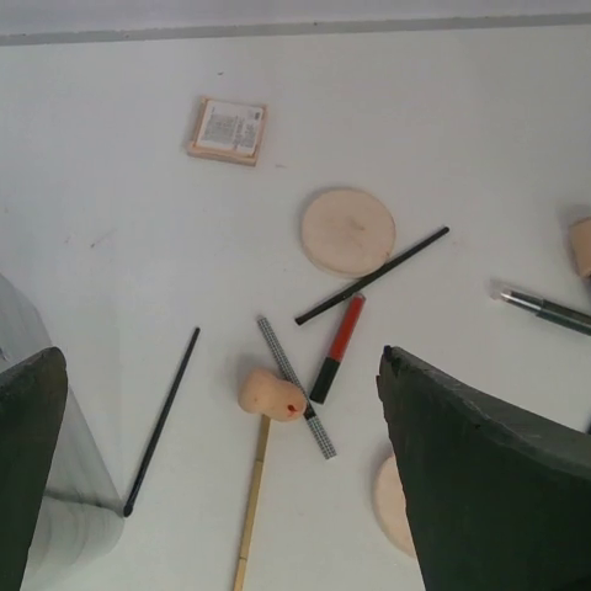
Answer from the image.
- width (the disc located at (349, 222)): 8.6 cm
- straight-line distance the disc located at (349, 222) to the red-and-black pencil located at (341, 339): 11.4 cm
